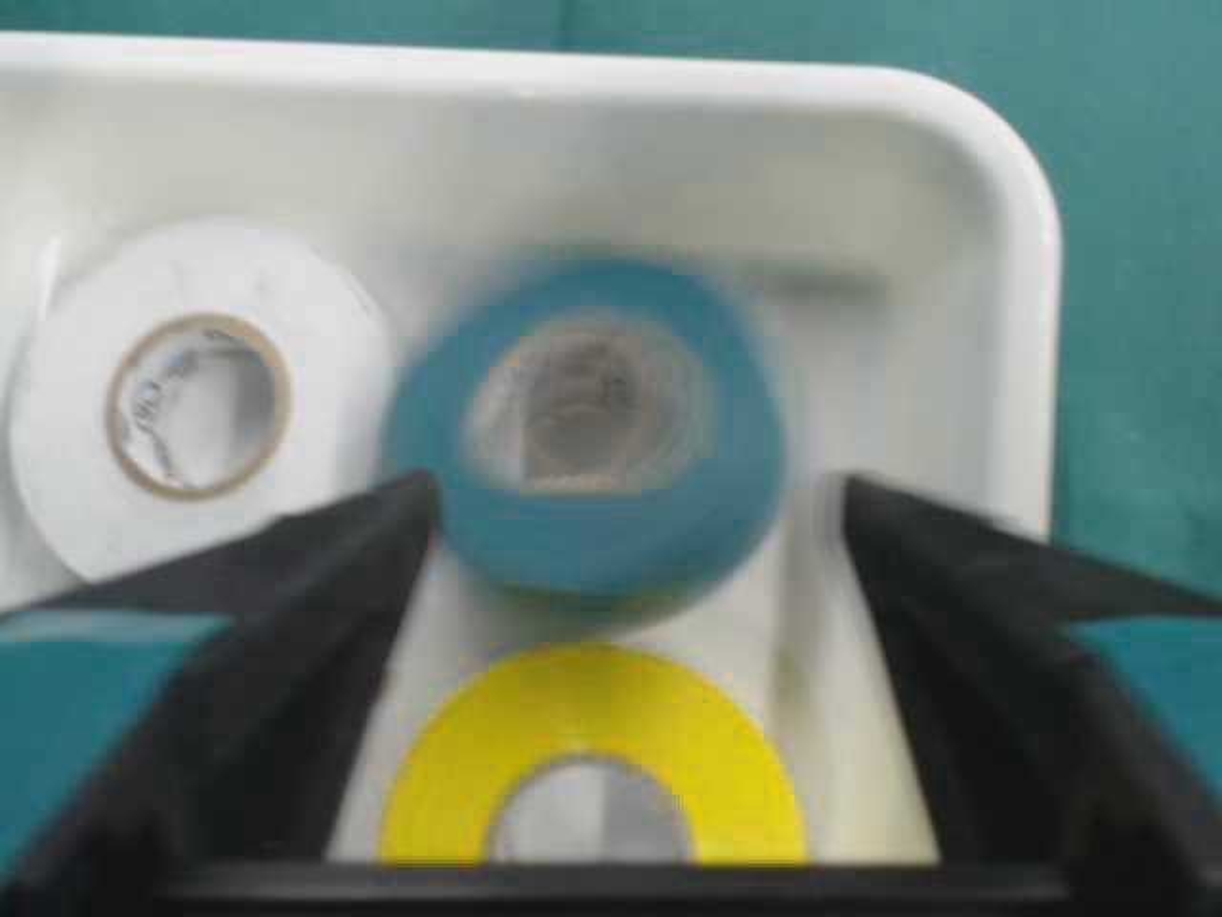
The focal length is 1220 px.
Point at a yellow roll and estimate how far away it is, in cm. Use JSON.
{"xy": [590, 696], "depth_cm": 20.7}
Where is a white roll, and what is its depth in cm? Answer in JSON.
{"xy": [285, 287], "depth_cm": 22.4}
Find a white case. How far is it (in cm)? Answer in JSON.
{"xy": [575, 77], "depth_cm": 19.8}
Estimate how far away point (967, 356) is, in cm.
20.5
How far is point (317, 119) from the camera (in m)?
0.21
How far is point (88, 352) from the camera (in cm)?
22.5
